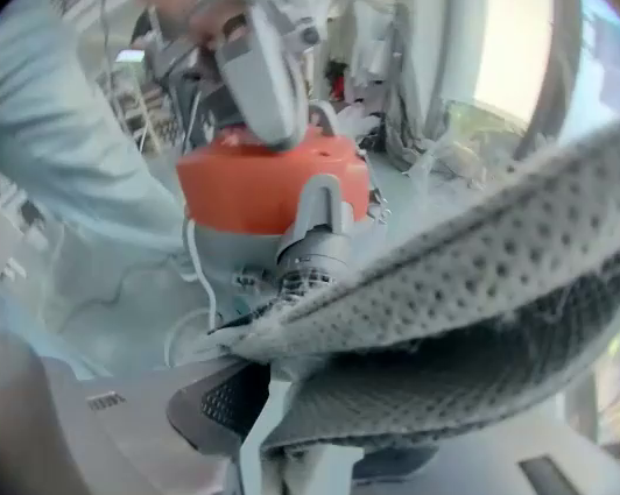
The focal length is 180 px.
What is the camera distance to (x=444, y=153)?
91.3 cm

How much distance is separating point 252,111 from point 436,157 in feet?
4.26

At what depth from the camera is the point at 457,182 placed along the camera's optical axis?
0.96 meters

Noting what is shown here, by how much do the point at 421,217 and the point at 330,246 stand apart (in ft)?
2.90

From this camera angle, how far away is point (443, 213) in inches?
32.87

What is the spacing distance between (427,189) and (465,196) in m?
0.30

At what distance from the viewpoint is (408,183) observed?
103.0 cm

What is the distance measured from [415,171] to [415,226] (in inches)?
20.21

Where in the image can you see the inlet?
(315, 257)

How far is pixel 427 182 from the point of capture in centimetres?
100.3

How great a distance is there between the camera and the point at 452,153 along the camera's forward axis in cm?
91.5

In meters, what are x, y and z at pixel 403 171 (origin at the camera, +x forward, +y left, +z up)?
(1.140, -0.668, 0.551)

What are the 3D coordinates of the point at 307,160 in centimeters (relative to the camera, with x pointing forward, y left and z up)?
(12.8, 0.2, 6.7)

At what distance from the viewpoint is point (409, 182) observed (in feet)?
3.41

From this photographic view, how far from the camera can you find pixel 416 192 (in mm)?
959
